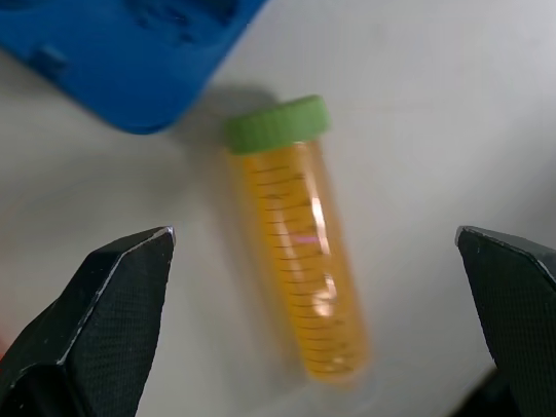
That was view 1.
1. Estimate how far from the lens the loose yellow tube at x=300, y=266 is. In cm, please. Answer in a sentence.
The depth is 15 cm.
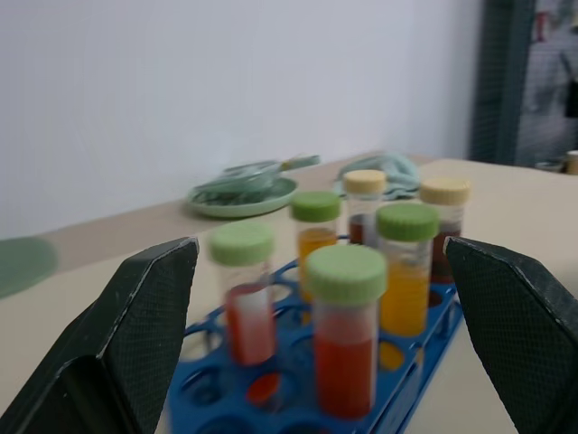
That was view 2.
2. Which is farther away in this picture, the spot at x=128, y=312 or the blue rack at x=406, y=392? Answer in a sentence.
The blue rack at x=406, y=392 is deeper.
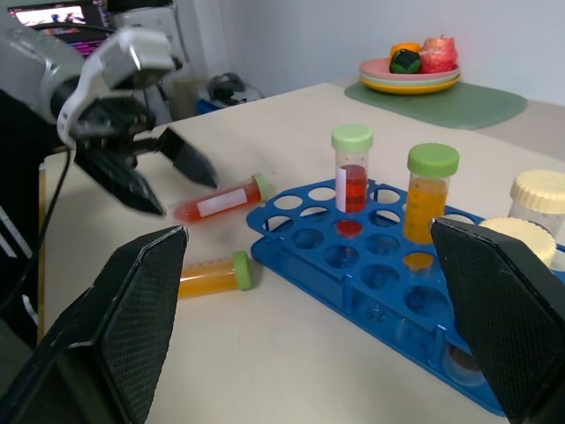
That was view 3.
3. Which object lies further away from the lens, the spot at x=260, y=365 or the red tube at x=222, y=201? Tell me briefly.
Farther: the red tube at x=222, y=201
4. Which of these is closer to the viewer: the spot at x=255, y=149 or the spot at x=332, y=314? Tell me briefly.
Closer: the spot at x=332, y=314
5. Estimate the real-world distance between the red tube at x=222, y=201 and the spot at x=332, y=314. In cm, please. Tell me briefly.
18 cm
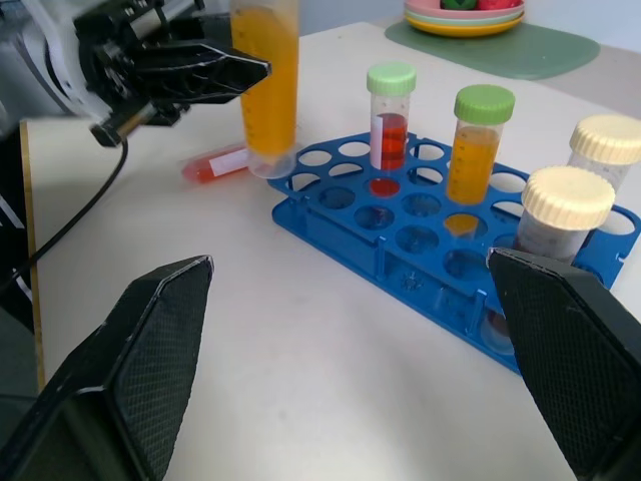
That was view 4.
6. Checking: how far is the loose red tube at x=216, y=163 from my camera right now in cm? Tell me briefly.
About 38 cm.
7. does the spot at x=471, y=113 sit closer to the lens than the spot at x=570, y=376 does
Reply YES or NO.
NO
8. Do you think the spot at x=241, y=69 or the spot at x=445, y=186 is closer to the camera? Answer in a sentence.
It looks like the spot at x=241, y=69 is nearer.
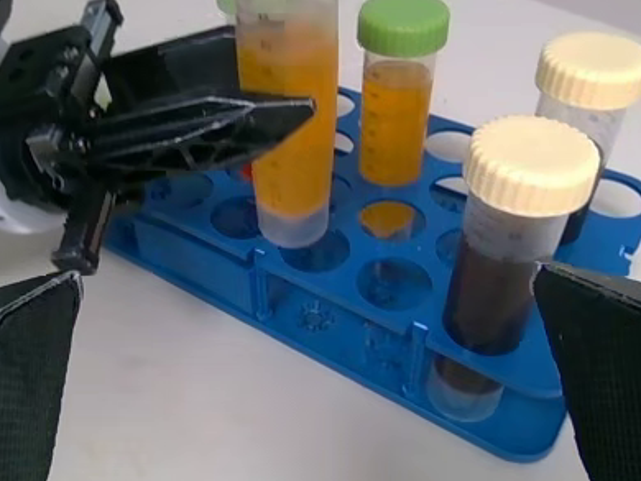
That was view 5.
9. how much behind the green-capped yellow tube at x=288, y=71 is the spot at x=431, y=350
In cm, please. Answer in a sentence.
The gap is 5 cm.
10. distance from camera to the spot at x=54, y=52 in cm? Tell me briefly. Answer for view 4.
19 cm or so.
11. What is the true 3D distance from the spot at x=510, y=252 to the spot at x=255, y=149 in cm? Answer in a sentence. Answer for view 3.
That's roughly 49 cm.
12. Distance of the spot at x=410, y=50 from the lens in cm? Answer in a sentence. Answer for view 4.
The spot at x=410, y=50 sits about 62 cm away.
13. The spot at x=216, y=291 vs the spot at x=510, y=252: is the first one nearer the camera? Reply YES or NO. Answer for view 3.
NO
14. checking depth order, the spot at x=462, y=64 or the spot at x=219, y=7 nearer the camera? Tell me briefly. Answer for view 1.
Going with the spot at x=219, y=7.
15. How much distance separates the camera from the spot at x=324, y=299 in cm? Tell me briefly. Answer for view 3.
Looks like 28 cm.
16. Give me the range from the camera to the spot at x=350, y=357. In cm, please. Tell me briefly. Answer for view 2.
Roughly 15 cm from the viewpoint.
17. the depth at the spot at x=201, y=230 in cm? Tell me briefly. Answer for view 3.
39 cm or so.
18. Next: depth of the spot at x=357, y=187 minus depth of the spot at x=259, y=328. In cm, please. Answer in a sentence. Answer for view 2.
It's 8 cm farther away.
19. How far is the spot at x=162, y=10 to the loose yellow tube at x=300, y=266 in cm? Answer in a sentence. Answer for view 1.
That's roughly 9 cm.
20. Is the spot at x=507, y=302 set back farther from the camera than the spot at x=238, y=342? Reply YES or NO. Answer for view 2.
NO
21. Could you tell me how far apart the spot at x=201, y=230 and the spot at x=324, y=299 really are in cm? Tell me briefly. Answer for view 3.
roughly 17 cm
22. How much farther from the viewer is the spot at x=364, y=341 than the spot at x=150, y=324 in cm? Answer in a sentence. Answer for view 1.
It's 8 cm deeper.
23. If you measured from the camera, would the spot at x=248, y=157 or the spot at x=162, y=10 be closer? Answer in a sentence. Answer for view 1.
The spot at x=162, y=10 is in front.
